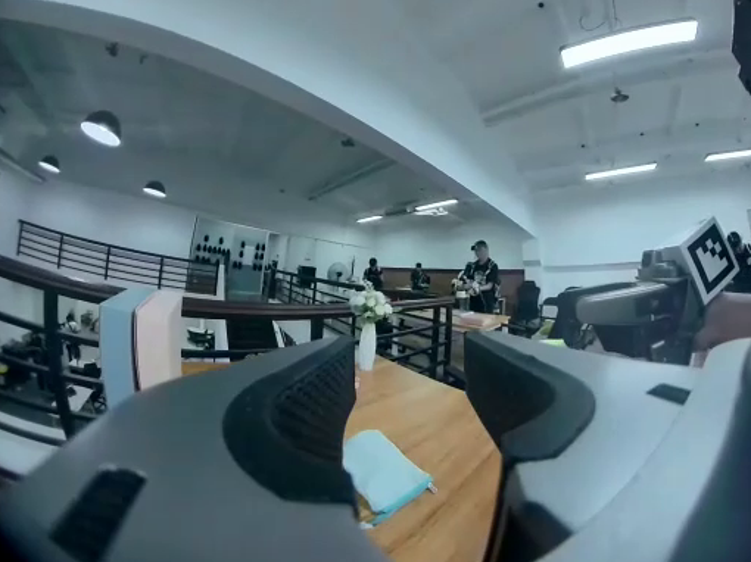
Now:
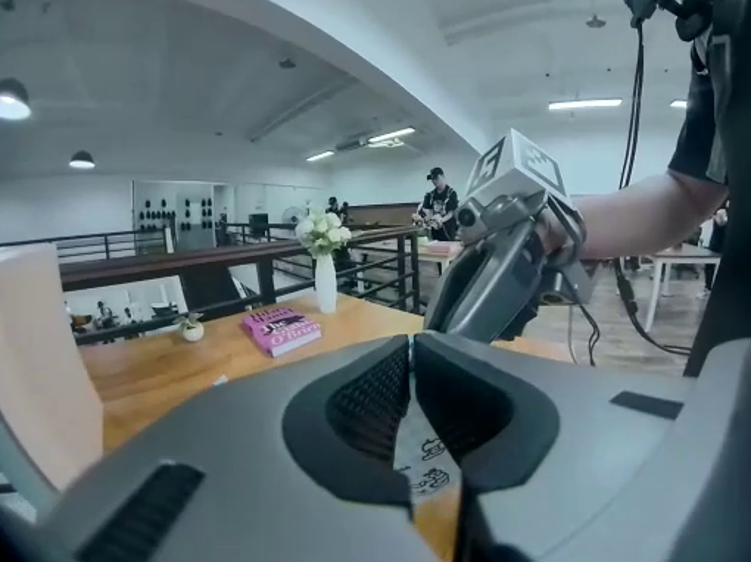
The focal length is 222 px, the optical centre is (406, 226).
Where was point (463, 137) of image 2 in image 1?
[501, 211]
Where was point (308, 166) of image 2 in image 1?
[357, 227]
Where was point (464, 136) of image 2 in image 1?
[502, 210]
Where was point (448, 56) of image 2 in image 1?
[487, 137]
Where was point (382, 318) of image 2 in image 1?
[410, 381]
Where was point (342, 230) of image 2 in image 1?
[386, 306]
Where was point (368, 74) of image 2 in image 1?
[415, 163]
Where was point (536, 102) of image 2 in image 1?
[573, 172]
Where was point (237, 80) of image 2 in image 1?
[303, 148]
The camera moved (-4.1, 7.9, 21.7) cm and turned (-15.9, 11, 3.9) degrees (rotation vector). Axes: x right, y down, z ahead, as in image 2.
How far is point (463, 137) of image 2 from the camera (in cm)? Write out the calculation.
In image 1: (501, 211)
Lens distortion: small
Without the rotation = (501, 211) rotated by (15.9, -11, -3.9) degrees = (455, 144)
Parallax in x = 455 - 463 = -8 px, too small to triangulate
Depth by eye ≈ 281.3 cm
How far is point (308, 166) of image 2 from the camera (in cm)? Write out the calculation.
In image 1: (357, 227)
Lens distortion: small
Without the rotation = (357, 227) rotated by (15.9, -11, -3.9) degrees = (305, 167)
Parallax in x = 305 - 308 = -3 px, too small to triangulate
Depth by eye ≈ 584.2 cm
